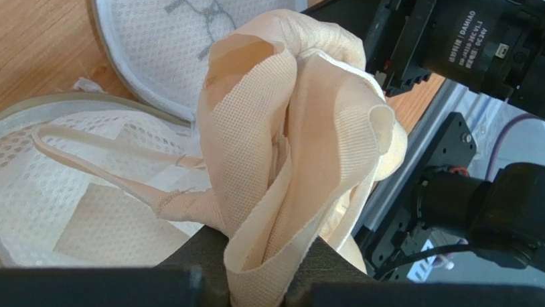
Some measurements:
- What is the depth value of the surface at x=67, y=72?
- about 24.6 centimeters
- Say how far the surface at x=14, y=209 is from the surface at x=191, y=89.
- about 13.1 centimeters
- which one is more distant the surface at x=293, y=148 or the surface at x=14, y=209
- the surface at x=14, y=209
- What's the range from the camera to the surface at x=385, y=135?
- about 10.1 centimeters
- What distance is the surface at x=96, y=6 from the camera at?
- about 24.4 centimeters
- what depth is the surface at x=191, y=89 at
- about 29.6 centimeters
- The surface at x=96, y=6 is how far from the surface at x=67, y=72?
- about 4.2 centimeters
